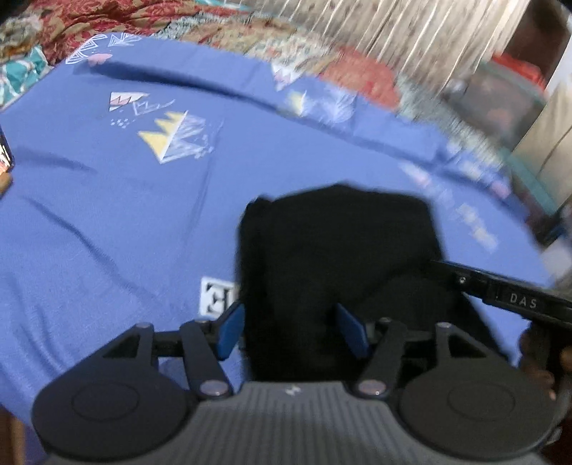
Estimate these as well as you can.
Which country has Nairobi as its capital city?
Nairobi is the capital city of Kenya.
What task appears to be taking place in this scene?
A dark piece of fabric, possibly a garment, appears to be being handled or folded with grippers.
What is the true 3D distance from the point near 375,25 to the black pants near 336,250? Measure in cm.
141.0 cm.
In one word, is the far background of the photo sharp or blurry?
Blurry
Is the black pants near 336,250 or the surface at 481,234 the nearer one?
The black pants near 336,250.
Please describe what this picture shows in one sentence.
A black gripper is positioned before a dark piece of fabric lying on a blue patterned sheet, with colourful patterned fabric and a blurred background beyond.
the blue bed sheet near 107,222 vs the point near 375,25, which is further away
The point near 375,25.
